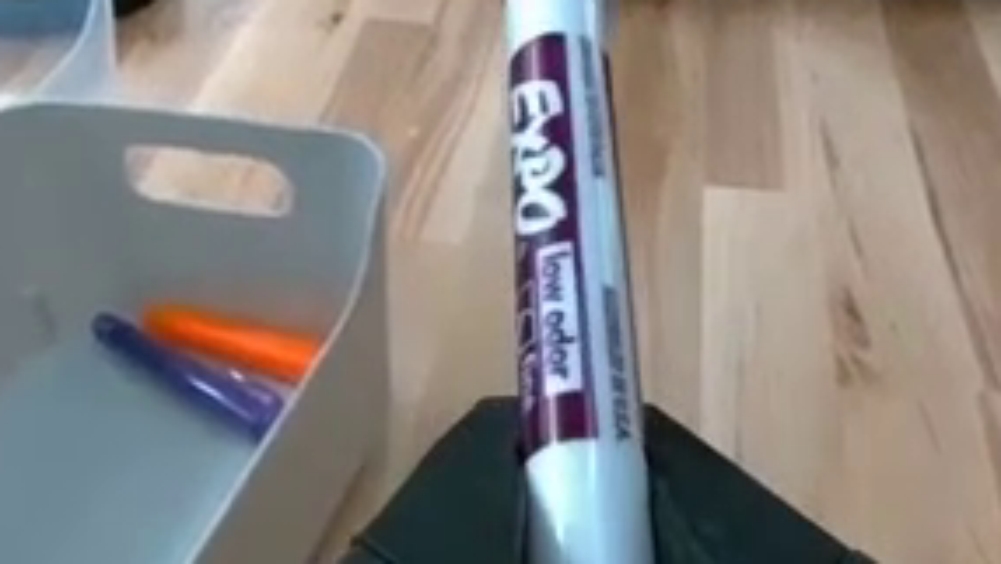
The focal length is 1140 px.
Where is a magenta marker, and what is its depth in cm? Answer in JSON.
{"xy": [558, 257], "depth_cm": 10.2}
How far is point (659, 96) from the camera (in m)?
0.513
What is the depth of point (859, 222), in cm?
44.0
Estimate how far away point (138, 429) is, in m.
0.350
